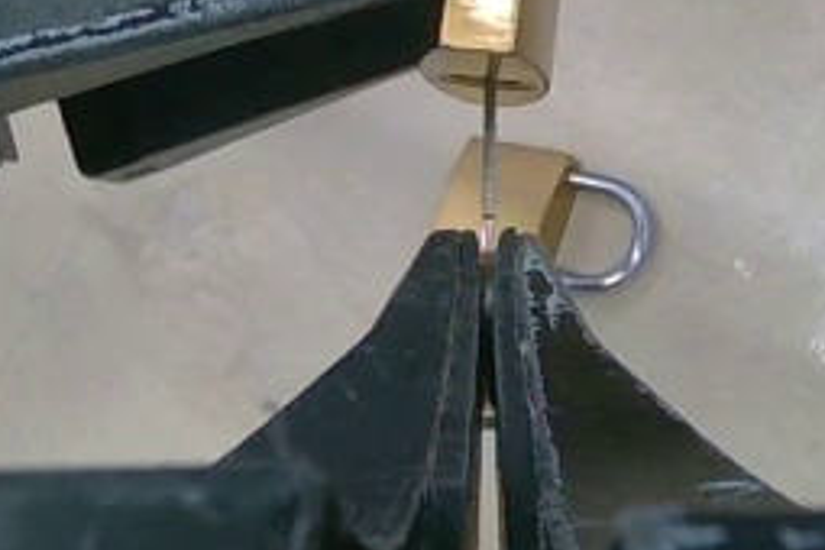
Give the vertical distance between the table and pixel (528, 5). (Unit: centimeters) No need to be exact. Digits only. 17
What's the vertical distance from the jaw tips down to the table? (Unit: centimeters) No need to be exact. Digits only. 15
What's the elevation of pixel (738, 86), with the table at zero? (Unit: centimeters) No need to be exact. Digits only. 0
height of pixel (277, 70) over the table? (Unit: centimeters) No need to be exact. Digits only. 14
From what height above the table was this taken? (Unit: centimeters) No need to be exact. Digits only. 27
